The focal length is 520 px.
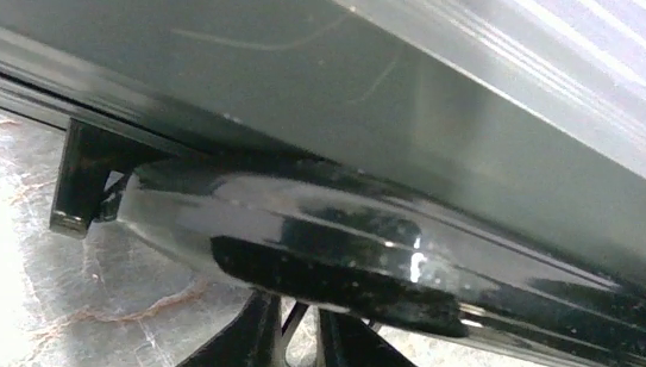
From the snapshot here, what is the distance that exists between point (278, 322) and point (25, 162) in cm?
7.2

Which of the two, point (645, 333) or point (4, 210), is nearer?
point (645, 333)

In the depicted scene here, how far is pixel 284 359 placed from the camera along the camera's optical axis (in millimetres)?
152

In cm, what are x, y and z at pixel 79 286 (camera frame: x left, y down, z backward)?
(6.2, 2.6, -12.6)

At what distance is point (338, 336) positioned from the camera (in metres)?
0.10

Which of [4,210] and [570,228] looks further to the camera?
[4,210]

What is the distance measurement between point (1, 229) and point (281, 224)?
0.282 ft

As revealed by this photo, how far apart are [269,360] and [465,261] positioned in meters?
0.04

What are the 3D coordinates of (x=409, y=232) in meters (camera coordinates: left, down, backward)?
(-0.012, 0.007, -0.069)

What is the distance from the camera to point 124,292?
13.1 centimetres

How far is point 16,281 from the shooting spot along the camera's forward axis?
119mm

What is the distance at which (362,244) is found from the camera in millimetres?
69

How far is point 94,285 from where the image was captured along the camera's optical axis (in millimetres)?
128

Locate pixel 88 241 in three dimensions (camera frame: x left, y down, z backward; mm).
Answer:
(59, 15, -127)

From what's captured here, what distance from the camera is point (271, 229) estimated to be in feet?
0.23

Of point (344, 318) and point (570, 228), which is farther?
point (344, 318)

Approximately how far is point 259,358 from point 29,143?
0.08 meters

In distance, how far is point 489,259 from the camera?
0.07 meters

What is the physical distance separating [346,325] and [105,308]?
0.218 ft

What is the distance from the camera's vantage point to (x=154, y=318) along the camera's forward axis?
0.14 meters
